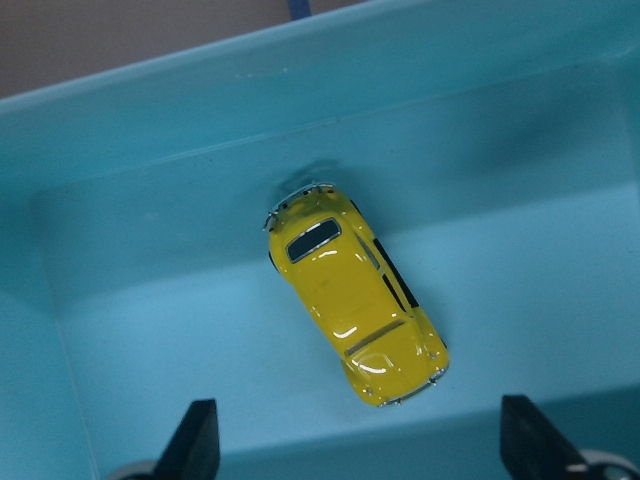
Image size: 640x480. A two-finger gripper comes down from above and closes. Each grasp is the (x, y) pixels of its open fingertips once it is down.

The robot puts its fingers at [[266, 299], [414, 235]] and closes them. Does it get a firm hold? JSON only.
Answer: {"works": true}

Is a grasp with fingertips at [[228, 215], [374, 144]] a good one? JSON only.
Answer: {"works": false, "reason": "slips"}

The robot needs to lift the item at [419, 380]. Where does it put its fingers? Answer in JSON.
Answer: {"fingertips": [[302, 323], [414, 255]]}

